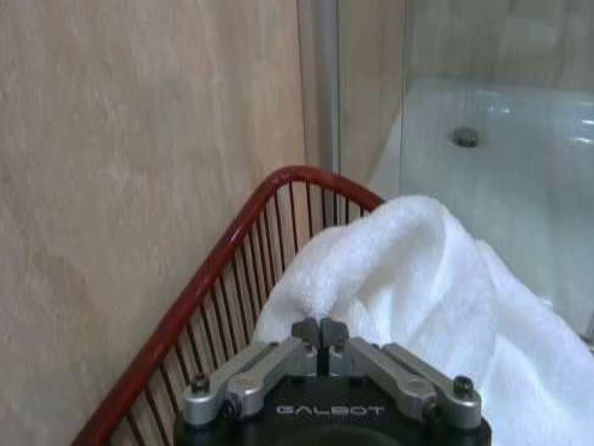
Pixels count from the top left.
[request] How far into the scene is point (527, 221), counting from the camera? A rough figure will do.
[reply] Depth: 50 cm.
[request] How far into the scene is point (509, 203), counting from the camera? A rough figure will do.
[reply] Depth: 50 cm.
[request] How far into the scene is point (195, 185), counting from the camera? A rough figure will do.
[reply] Depth: 36 cm.
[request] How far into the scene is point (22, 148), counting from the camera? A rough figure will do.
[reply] Depth: 22 cm.
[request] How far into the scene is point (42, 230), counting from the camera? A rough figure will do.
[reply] Depth: 24 cm.
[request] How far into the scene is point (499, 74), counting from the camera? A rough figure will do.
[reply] Depth: 45 cm.
